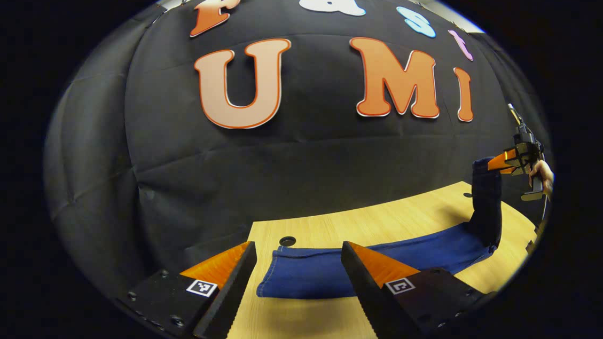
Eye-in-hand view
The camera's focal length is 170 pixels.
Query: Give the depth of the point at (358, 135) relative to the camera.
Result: around 518 mm
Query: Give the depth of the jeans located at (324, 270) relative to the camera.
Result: around 374 mm
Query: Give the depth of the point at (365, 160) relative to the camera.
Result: around 557 mm
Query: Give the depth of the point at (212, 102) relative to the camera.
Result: around 439 mm
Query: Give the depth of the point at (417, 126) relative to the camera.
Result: around 499 mm
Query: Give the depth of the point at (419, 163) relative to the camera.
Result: around 563 mm
